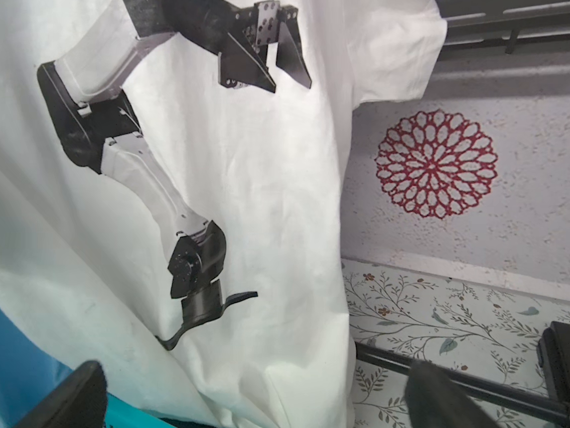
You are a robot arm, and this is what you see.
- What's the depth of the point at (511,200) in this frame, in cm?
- 52.4 cm or so.
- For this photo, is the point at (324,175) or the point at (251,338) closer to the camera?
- The point at (324,175) is in front.
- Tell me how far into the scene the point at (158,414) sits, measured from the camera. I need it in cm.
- The camera is 32.4 cm from the point at (158,414).
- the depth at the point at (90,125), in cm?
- Looks like 23.2 cm.
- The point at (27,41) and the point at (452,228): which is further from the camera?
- That's the point at (452,228).
